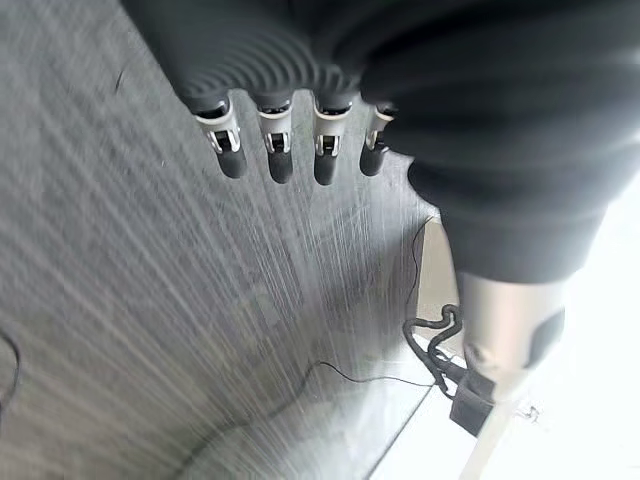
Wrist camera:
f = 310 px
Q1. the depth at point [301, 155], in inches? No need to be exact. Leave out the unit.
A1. 36

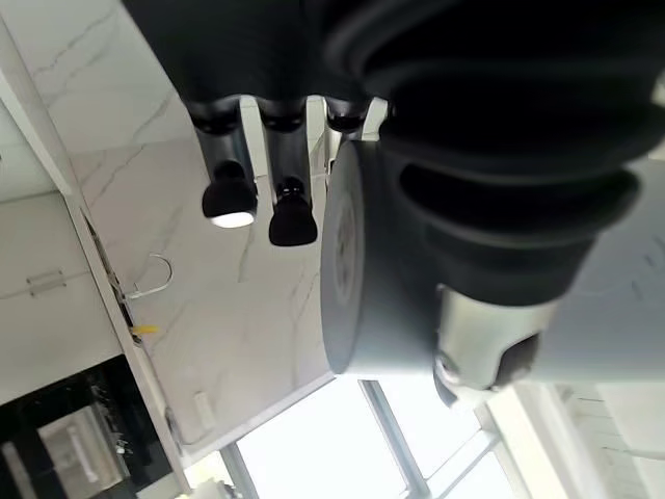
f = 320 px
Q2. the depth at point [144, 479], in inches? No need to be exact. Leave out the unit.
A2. 54

